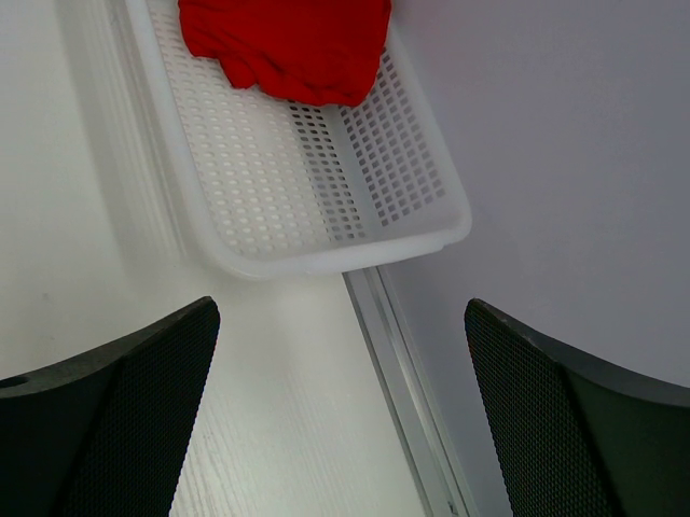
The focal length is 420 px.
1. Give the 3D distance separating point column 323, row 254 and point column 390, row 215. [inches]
6.8 in.
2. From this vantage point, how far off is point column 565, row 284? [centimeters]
34.8 cm.
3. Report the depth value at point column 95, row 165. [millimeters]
321 mm.
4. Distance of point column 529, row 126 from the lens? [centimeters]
34.9 cm.
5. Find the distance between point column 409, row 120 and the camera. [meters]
0.421 m.
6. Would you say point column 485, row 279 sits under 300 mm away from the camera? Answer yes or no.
No.
